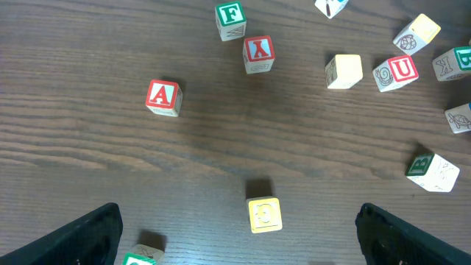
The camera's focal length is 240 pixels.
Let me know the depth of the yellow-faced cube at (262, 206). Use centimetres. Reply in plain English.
23.2 cm or so.

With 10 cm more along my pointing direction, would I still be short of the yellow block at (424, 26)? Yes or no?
Yes.

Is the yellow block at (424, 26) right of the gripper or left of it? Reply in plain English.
I'm going with right.

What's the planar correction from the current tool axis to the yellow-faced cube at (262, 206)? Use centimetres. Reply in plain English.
You'd move 2.5 cm right and 9.4 cm down.

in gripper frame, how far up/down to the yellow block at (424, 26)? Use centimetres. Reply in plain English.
It's 6.1 cm up in the gripper's frame.

